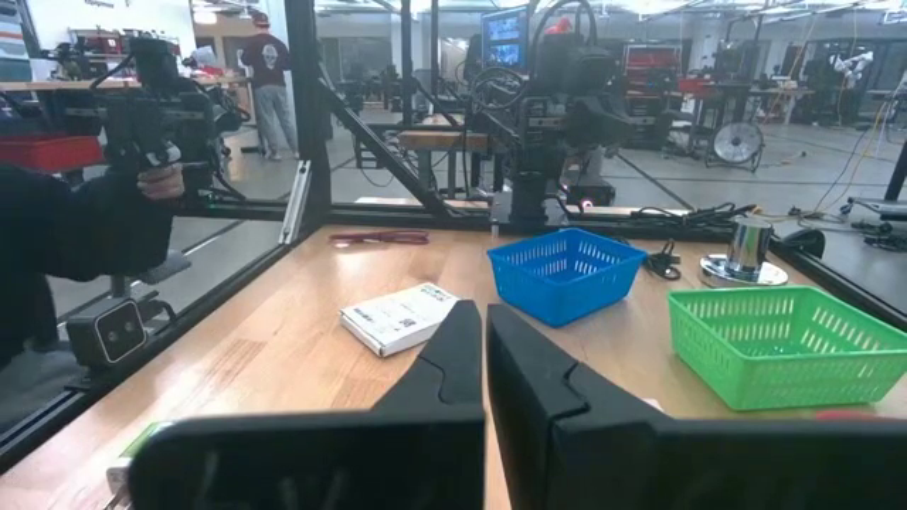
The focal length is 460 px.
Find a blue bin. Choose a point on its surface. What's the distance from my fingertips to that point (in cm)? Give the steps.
Where the fingertips would meet: pixel (499, 330), depth: about 10.9 cm
Blue bin: pixel (553, 289), depth: about 45.2 cm
Forward = object depth - fingertip depth = 45.2 - 10.9 = 34.3 cm
Right of the fingertips: about 8.7 cm
Down from the fingertips: about 1.9 cm
Distance = sqrt(forward^2 + right^2 + down^2) = sqrt(34.3^2 + 8.7^2 + 1.9^2) = 35.4 cm
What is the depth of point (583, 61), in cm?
56.1
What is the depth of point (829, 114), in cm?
388.5
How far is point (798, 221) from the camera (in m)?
3.37
